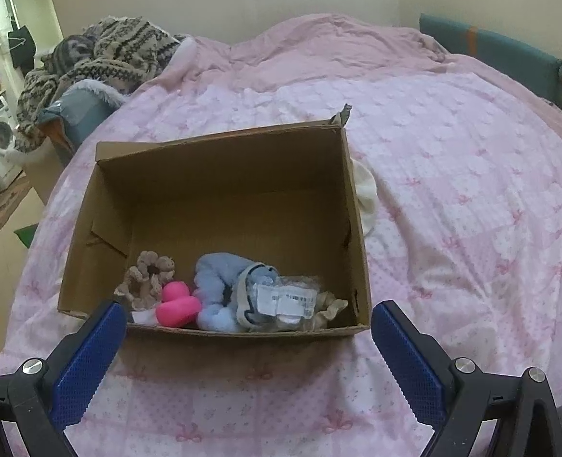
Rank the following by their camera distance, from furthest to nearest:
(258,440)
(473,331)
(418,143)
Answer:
(418,143), (473,331), (258,440)

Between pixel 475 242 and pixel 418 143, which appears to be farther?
pixel 418 143

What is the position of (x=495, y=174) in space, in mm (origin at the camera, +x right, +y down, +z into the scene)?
(377, -88, 411)

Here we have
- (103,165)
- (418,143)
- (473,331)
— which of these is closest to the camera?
(473,331)

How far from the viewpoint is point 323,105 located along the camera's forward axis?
699mm

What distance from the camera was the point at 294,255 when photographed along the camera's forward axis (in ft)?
1.07

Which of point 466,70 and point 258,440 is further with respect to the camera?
point 466,70

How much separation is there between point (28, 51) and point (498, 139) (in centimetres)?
372.5

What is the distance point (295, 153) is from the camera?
11.89 inches

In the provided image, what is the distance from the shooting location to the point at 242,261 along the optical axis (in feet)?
1.01

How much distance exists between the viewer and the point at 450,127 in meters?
0.56

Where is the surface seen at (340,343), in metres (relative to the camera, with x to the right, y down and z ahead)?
(0.058, 0.110, 0.267)

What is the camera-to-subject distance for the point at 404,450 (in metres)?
0.17

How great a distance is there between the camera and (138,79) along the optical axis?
0.74 m

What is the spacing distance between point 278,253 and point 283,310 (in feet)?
0.28

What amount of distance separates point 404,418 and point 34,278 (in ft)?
1.75

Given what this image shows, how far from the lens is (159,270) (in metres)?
0.33

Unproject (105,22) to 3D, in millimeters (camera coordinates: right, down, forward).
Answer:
(-718, -873, 864)

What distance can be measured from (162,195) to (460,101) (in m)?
0.79

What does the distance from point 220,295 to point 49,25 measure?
405.2 cm

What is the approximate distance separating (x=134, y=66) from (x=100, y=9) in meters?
1.03

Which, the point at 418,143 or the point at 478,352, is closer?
the point at 478,352

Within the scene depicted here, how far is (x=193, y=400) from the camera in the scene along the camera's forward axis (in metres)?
0.24
